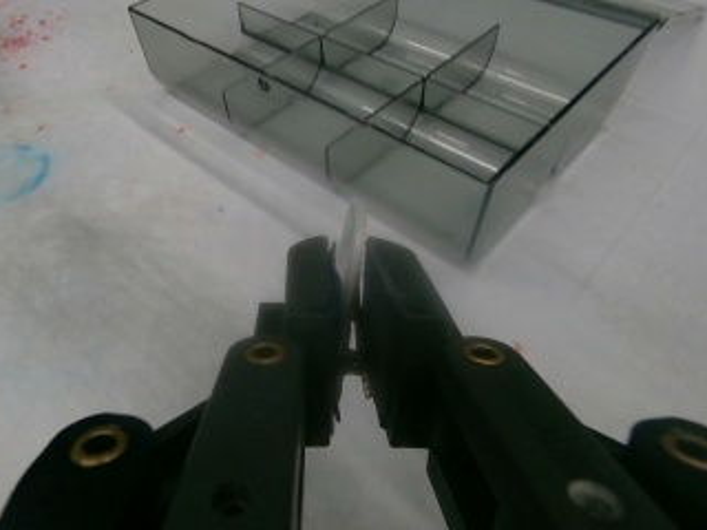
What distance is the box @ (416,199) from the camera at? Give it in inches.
~6.4 in

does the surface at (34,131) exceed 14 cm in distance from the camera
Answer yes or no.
Yes

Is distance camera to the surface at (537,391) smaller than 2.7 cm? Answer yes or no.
No

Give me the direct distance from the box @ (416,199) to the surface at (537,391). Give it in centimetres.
~10.5 cm

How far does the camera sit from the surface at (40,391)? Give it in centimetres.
~13.9 cm

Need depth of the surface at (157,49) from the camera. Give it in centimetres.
~21.0 cm

